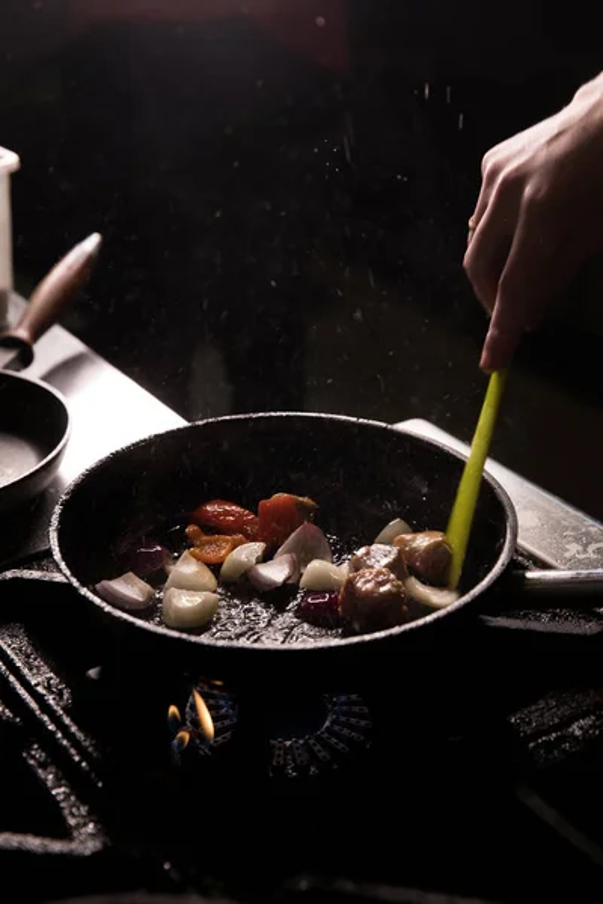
Question: How far from the camera would you say the sliced tomato located at (x=226, y=519) is? (in millimetres) Roughly is fine. Number only.
Answer: 951

Question: For this image, determine the depth of the browned meat piece located at (x=373, y=600). (in millimetres) Roughly is fine. Number only.
Answer: 817

Question: I'd like the distance from the camera to the spot at pixel (x=511, y=152). (in millimetres) Roughly is fine. Number only.
Answer: 892

Question: Is the camera closer to the pan rim located at (x=293, y=647) than to the chopped onion located at (x=125, y=591)?
Answer: Yes

Question: The green utensil located at (x=472, y=478) — depth? (in millimetres) Roughly is fine. Number only.
Answer: 871

Question: In this picture, how far from the camera is the spot at pixel (x=557, y=710)? (in millimetres) Roughly is fine. Number only.
Answer: 808

Question: Give the depth of the spot at pixel (x=56, y=749) relative to the camera. (in millimetres) Roughly is fine. Number only.
Answer: 774

Question: Find the depth of the spot at pixel (x=3, y=433). (in millimetres) Roughly is fine. Number only.
Answer: 1129

